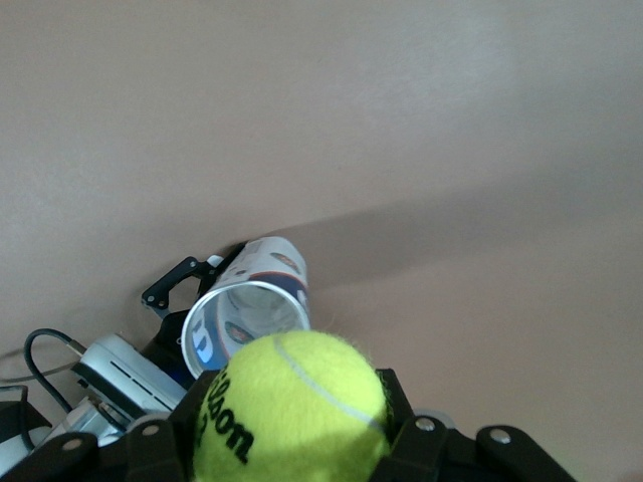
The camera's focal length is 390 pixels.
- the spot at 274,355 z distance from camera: 12.8 cm
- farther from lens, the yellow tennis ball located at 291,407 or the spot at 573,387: the spot at 573,387
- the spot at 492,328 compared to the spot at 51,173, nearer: the spot at 51,173
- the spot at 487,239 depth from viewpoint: 44.6 cm
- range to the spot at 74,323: 43.1 cm
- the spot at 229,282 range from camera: 26.7 cm
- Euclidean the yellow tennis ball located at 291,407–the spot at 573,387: 53.3 cm
